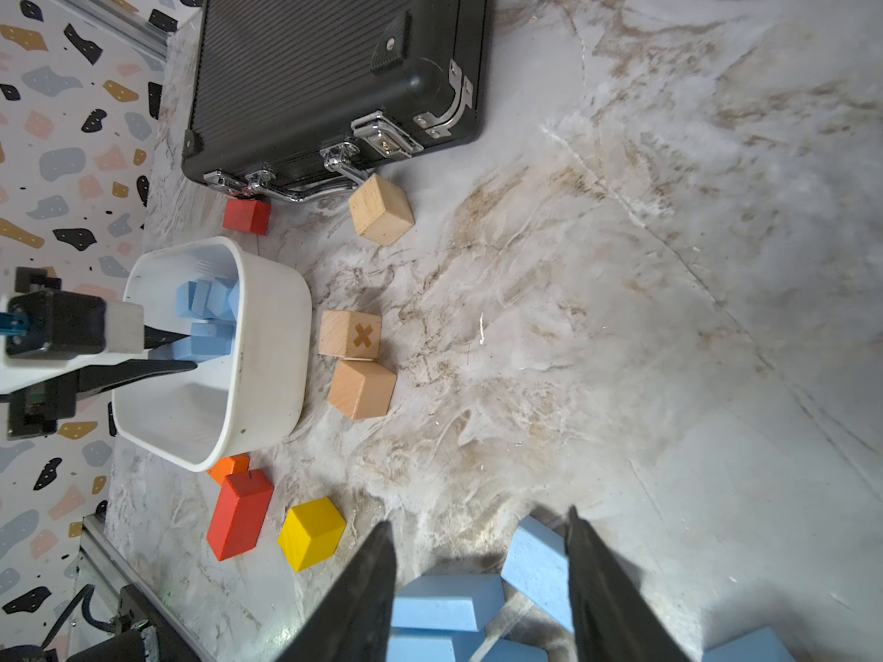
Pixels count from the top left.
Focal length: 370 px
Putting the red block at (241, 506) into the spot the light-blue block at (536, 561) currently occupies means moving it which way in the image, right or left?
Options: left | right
right

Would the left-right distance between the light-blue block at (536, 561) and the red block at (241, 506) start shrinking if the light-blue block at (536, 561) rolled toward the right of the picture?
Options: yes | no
no

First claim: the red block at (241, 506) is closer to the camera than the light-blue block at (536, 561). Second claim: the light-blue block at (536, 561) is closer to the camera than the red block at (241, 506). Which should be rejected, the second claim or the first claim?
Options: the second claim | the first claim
the first claim

